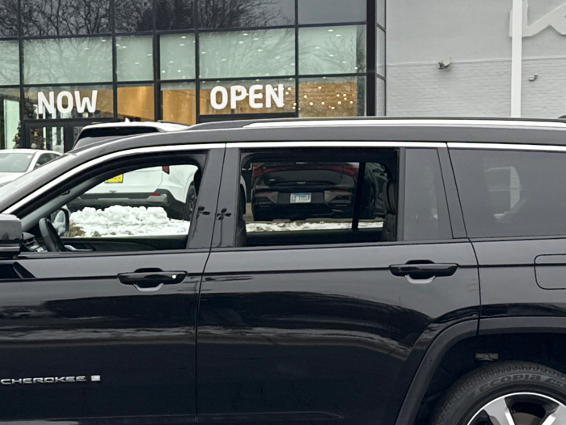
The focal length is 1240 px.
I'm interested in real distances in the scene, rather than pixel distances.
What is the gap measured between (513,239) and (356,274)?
0.72 m

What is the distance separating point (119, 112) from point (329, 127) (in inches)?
1171

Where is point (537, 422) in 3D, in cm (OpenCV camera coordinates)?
(112, 93, 552)

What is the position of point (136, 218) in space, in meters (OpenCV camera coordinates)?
(-0.69, 0.03, 5.79)

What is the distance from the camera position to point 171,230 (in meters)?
5.62

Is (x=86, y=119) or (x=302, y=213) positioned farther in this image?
(x=86, y=119)

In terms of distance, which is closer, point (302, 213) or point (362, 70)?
point (302, 213)

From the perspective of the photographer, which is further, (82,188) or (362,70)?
(362,70)

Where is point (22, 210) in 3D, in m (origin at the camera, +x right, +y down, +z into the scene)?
(-1.16, -0.01, 5.47)

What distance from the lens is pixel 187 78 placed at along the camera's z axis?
34225mm

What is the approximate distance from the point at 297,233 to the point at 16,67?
101 feet

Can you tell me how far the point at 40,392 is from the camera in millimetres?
5261

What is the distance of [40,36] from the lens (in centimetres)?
3484

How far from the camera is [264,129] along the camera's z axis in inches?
219

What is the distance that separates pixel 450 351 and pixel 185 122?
2945 cm

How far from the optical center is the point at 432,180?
5562mm

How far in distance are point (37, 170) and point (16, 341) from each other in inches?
35.1

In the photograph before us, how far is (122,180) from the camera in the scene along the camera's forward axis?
18.6 feet

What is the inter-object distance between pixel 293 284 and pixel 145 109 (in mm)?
29581

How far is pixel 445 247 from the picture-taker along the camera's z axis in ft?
17.9

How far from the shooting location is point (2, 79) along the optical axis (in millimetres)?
35143
